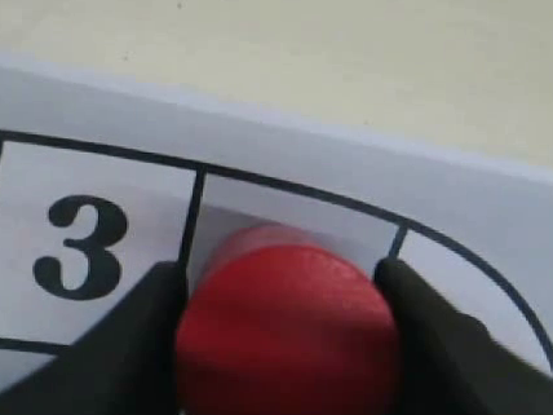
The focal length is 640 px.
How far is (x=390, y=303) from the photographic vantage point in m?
0.103

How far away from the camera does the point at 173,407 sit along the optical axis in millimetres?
108

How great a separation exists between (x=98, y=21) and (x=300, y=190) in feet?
0.195

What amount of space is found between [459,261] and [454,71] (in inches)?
1.75

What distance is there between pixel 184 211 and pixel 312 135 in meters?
0.034

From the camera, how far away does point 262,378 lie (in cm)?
9.8

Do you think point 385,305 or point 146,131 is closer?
point 385,305

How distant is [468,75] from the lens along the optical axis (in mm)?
150

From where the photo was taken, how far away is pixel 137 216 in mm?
143

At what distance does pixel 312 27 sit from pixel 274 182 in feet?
0.122

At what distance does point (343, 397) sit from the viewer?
0.324 feet

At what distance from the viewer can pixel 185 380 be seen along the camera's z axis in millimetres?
98

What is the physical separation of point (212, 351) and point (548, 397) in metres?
0.046

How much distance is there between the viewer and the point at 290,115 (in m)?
0.145

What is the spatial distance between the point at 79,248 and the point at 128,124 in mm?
30

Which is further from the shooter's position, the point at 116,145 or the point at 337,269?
the point at 116,145

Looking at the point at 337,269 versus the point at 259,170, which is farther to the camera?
the point at 259,170

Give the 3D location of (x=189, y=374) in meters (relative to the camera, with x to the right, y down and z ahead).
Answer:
(-0.013, 0.025, 0.098)

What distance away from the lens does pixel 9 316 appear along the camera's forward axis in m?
0.141

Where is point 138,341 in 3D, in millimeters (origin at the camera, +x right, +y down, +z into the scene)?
(-19, 18, 88)

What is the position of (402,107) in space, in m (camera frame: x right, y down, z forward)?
(0.029, -0.023, 0.149)
